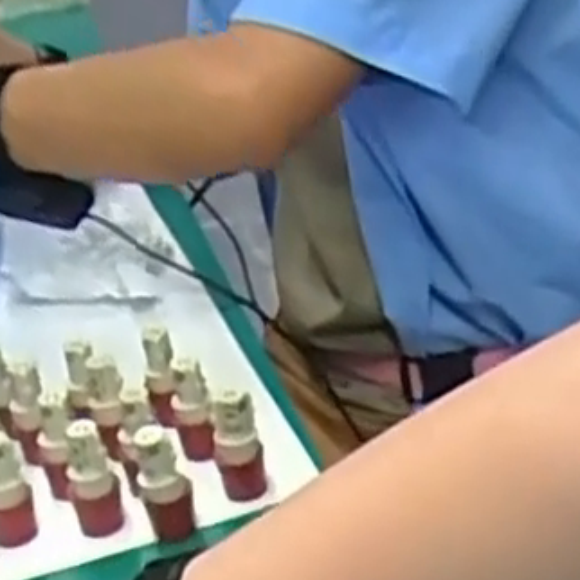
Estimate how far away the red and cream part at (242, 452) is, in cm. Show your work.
Opposite edges: (230, 389), (244, 502)
True span ≈ 5.3 cm
Span in the image = √((244 − 230)² + (502 − 389)²) = 114 px
Focal length ≈ 1210 px
Depth = focal length × true span ÷ span in the image = 1210 × 5.3 ÷ 114 = 56.3 cm
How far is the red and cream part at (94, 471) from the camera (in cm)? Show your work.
Opposite edges: (84, 419), (100, 537)
True span ≈ 5.4 cm
Span in the image = √((100 − 84)² + (537 − 419)²) = 119 px
Depth = focal length × true span ÷ span in the image = 1210 × 5.4 ÷ 119 = 54.9 cm
